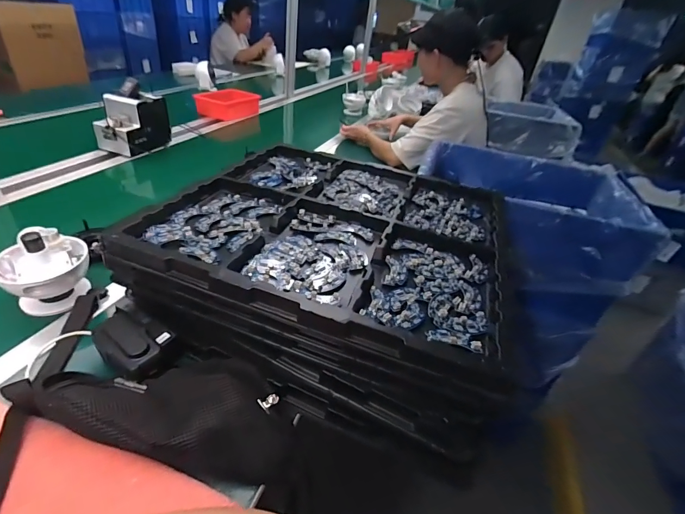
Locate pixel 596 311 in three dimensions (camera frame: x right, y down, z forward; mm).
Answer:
(618, 134, 898)

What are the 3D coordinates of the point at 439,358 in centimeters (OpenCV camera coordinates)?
(9.8, 10.2, 36.5)

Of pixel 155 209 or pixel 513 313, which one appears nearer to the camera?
pixel 155 209

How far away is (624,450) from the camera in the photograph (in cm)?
103.4

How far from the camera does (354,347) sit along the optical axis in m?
0.396

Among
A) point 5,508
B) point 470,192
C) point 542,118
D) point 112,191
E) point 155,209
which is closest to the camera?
point 5,508

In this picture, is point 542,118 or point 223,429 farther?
point 542,118

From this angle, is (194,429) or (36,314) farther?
(36,314)

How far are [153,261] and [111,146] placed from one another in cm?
80.5

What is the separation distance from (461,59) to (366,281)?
1092 millimetres

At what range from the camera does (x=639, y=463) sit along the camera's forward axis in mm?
1032

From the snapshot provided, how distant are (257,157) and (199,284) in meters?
0.405

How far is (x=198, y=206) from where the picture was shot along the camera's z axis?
58.4 cm

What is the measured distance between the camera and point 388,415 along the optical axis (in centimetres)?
40.4

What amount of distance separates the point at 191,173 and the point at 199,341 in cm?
96.3

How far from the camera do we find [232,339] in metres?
0.460

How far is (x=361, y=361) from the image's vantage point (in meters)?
0.402

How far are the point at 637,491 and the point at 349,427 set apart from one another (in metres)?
1.069

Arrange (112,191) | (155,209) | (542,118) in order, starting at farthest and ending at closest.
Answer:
(542,118) > (112,191) > (155,209)

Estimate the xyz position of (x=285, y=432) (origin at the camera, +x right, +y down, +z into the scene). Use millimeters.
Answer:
(-65, 199, 403)

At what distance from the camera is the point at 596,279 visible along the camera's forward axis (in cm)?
81.2

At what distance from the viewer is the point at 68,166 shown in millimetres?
1006

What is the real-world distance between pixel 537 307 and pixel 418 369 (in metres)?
0.680
